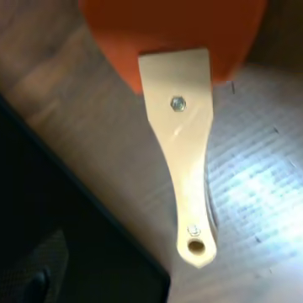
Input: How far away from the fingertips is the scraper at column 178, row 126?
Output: Looks like 64mm.
